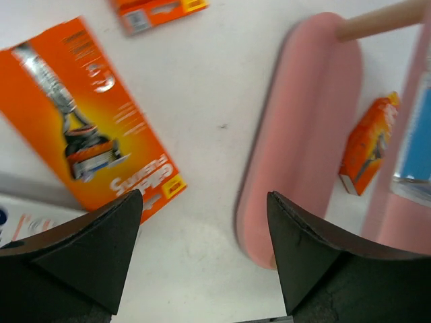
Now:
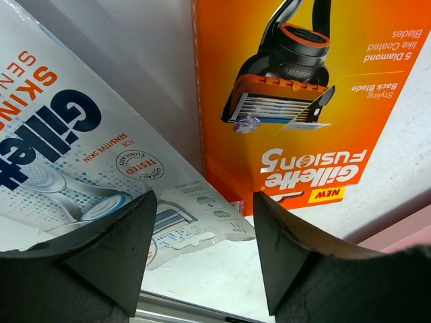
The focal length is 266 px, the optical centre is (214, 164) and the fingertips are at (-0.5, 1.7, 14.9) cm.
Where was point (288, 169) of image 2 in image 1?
[132, 185]
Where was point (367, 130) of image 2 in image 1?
[152, 146]
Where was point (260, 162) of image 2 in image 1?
[112, 190]
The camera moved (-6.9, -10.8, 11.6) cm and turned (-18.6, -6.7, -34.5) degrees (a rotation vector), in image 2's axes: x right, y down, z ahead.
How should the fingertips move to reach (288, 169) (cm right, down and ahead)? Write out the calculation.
In image 1: (132, 185)
Lens distortion: small
With the camera's turn undone = (132, 185) rotated by (18.6, 6.7, 34.5) degrees = (189, 60)
Parallax in y = 60 - 169 = -109 px
Pixels from centre = 60 - 164 = -104 px
Depth = (focal length * move down - pixels from centre * move ahead) / parallax = (266 * (-10.8) - (-104) * 11.6) / (-109) = (-2872.8 - (-1206.4)) / (-109) = -1666.4 / (-109) = 15.3 cm
Right of the camera = (x - centre x) * depth / focal length = (288 - 214) * 15.3 / 266 = 4.3 cm
Down from the camera = (y - centre y) * depth / focal length = (169 - 164) * 15.3 / 266 = 0.3 cm
From the fingertips = (right, down, depth) - fingertips = (4.3, 0.3, 15.3) - (-0.5, 1.7, 14.9) = (4.8, -1.4, 0.4) cm
Is that point where the fingertips would close? maybe
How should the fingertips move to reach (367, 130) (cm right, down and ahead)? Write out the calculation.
In image 1: (152, 146)
Lens distortion: small
With the camera's turn undone = (152, 146) rotated by (18.6, 6.7, 34.5) degrees = (228, 34)
Parallax in x = 228 - 367 = -139 px
Pixels from centre = 228 - 214 = 14 px
Depth = (focal length * move right - pixels from centre * move ahead) / parallax = (266 * (-6.9) - 14 * 11.6) / (-139) = (-1835.4 - 162.4) / (-139) = -1997.8 / (-139) = 14.4 cm
Right of the camera = (x - centre x) * depth / focal length = (367 - 214) * 14.4 / 266 = 8.3 cm
Down from the camera = (y - centre y) * depth / focal length = (130 - 164) * 14.4 / 266 = -1.8 cm
From the fingertips = (right, down, depth) - fingertips = (8.3, -1.8, 14.4) - (-0.5, 1.7, 14.9) = (8.8, -3.5, -0.5) cm
Is that point where the fingertips would close? no
